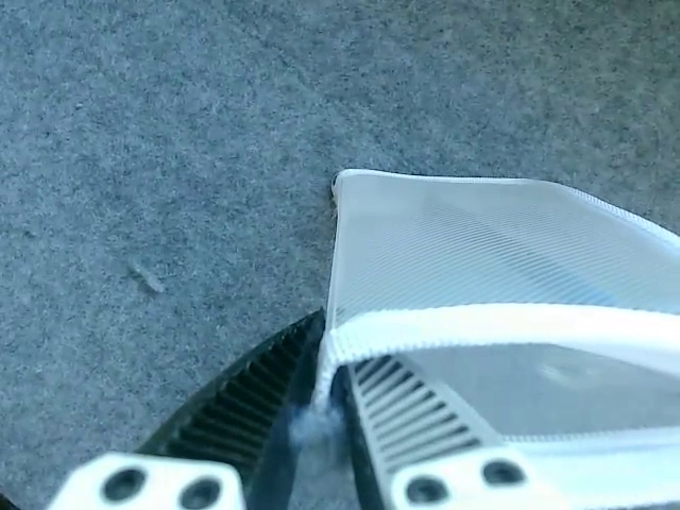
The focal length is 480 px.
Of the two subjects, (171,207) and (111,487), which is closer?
(111,487)

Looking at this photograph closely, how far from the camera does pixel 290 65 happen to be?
0.972 ft

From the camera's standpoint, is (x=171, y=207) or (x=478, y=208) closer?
(x=478, y=208)

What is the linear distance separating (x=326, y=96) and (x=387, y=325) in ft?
0.719

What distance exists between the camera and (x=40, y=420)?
27.8 centimetres

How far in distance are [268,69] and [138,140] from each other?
91 mm

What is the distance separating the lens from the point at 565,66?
292 mm

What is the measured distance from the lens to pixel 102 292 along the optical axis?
28.6 cm

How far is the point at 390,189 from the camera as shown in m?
0.277

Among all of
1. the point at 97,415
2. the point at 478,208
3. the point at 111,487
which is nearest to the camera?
the point at 111,487

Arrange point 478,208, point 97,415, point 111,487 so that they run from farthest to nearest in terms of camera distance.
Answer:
point 97,415
point 478,208
point 111,487

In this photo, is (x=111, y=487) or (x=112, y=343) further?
(x=112, y=343)

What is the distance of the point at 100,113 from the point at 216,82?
7.4 cm

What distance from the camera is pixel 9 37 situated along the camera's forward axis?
30.2cm

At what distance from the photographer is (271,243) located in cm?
28.7

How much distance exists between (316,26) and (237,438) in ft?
0.898

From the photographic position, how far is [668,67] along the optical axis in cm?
29.0

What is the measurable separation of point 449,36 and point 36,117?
259mm

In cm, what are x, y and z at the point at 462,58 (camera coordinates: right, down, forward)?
(7.4, -12.0, 29.4)

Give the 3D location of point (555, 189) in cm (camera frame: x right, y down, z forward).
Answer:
(12.6, -3.9, 28.4)

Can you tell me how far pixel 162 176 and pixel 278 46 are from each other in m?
0.108

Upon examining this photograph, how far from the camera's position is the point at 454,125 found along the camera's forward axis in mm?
290

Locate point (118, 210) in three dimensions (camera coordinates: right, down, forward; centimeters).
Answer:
(-13.4, -2.7, 29.0)
